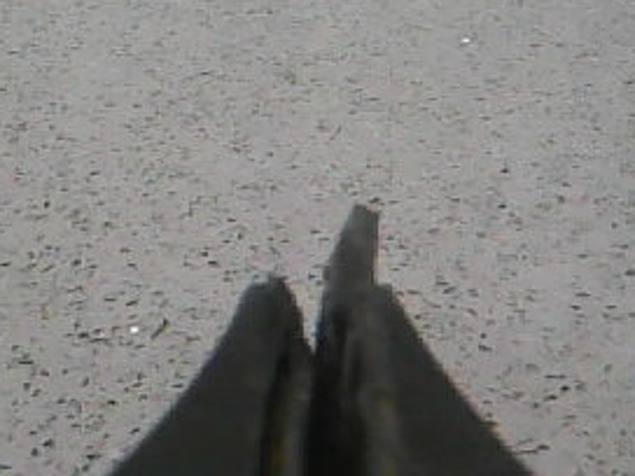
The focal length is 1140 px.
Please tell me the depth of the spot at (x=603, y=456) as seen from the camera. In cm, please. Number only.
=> 22.6
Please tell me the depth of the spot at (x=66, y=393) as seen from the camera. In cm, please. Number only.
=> 24.0
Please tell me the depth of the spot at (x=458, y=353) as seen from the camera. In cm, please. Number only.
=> 25.1
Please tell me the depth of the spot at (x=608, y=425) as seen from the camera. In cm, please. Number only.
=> 23.3
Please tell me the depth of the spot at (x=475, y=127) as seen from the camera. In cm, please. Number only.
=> 34.6
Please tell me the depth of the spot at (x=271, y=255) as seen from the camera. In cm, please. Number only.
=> 28.3
